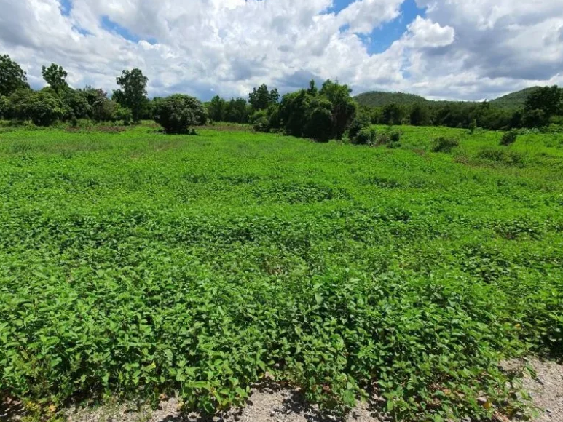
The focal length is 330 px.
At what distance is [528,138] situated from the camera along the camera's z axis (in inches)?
1299

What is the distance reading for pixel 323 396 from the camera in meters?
3.44

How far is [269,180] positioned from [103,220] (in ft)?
24.5

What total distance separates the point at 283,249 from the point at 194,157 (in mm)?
12919

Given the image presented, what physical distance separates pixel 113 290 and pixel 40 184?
9242 mm

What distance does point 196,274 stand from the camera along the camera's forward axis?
196 inches

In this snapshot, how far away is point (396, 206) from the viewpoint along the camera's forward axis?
35.1 feet

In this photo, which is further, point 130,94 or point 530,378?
point 130,94

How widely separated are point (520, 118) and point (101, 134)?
50.2 meters

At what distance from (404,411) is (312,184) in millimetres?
10567

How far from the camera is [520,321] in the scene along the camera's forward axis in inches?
192

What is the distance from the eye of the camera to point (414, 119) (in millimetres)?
64489

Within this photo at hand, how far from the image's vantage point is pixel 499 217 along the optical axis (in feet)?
33.7

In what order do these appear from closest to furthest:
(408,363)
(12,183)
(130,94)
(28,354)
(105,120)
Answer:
(28,354)
(408,363)
(12,183)
(105,120)
(130,94)

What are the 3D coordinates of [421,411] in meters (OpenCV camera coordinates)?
(1.41, 2.06, 3.45)

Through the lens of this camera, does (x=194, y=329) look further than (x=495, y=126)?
No

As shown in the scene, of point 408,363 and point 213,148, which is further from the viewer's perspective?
point 213,148

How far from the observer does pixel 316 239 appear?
26.0 feet

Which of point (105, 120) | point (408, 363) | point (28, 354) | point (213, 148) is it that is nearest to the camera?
point (28, 354)

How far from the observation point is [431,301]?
189 inches

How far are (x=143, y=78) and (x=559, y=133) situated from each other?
62.0 metres

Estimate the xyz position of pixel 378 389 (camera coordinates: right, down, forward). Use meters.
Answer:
(1.07, 2.03, 3.77)

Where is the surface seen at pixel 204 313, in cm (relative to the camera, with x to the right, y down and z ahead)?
(-98, 129, 398)
